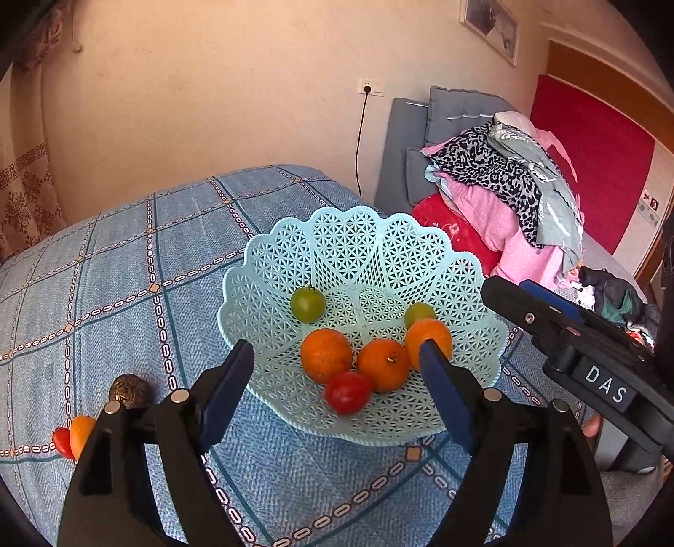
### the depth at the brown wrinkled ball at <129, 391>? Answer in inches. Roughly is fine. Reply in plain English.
Seen from the camera, the brown wrinkled ball at <129, 391> lies at a depth of 5 in.

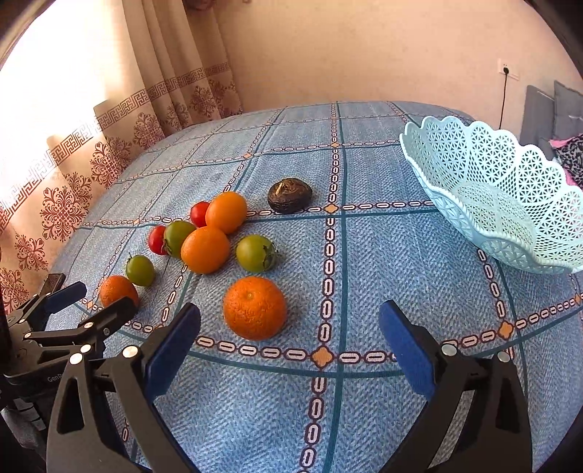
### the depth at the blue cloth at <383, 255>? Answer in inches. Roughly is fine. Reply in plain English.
Seen from the camera, the blue cloth at <383, 255> lies at a depth of 6 in.

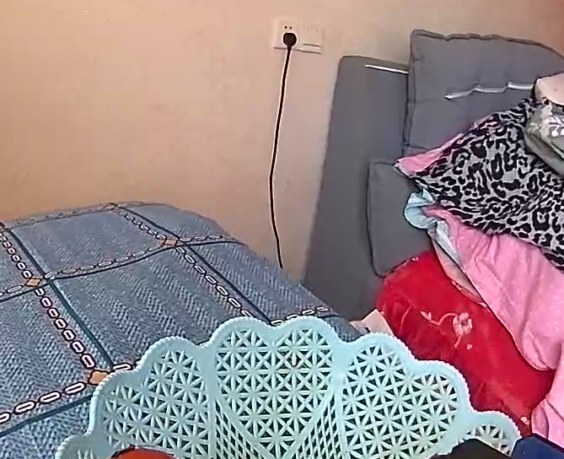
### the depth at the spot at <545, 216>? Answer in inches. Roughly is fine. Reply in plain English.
Seen from the camera, the spot at <545, 216> lies at a depth of 46 in.

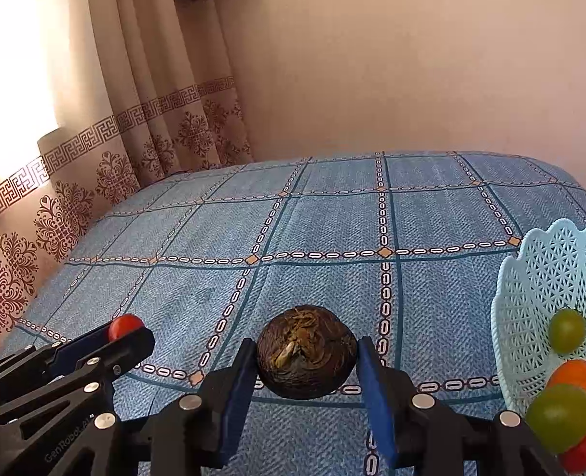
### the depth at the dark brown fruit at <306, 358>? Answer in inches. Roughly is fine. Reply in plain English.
Seen from the camera, the dark brown fruit at <306, 358> lies at a depth of 4 in.

